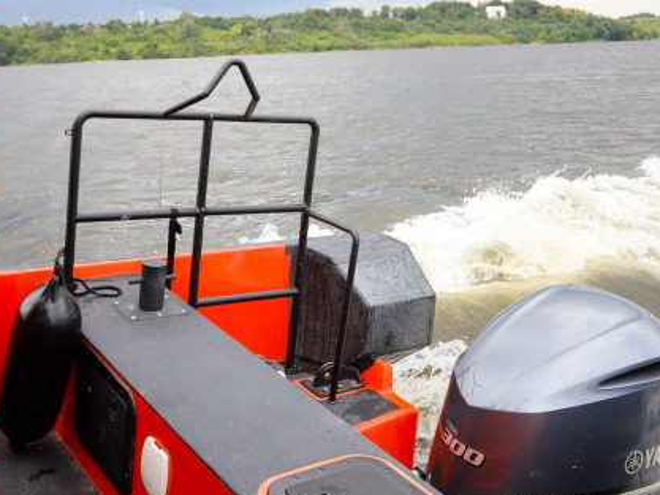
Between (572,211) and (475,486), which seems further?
(572,211)

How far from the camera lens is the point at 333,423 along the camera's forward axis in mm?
1786

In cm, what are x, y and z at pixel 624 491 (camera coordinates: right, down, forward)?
(64, 53, 198)

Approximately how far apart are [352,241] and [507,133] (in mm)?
11077

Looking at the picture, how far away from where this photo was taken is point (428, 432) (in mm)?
3870

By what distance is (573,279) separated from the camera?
577 centimetres

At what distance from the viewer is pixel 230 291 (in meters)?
3.04

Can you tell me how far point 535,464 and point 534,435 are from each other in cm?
6

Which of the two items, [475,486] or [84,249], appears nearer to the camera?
[475,486]

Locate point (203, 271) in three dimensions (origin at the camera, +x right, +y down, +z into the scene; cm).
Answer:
(-42, 7, 296)

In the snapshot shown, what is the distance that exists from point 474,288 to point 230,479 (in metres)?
4.36

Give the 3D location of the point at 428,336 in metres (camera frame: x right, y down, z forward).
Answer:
(0.33, 0.29, 2.96)

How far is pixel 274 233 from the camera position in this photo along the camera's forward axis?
7.66 m

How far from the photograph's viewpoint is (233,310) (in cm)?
301

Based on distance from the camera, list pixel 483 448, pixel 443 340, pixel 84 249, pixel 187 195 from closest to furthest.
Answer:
pixel 483 448
pixel 443 340
pixel 84 249
pixel 187 195

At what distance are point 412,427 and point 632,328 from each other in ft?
2.76

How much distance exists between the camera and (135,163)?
1185 cm

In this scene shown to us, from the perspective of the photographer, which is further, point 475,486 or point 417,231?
point 417,231

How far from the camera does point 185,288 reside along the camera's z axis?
2.99 metres

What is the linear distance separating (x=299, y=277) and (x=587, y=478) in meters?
1.05

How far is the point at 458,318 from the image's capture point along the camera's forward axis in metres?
5.17

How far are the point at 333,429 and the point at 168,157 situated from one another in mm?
10771

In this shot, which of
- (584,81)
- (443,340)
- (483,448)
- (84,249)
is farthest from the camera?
(584,81)
